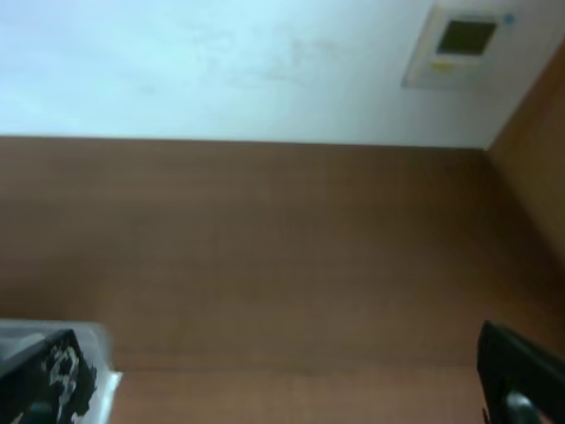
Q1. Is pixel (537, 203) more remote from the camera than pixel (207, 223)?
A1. Yes

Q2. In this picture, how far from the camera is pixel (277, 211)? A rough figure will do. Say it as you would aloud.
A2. Six hundred three millimetres

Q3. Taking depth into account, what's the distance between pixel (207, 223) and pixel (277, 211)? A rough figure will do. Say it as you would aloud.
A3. One hundred ten millimetres

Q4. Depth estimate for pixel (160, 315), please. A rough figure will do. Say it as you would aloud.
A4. Four hundred sixty-six millimetres

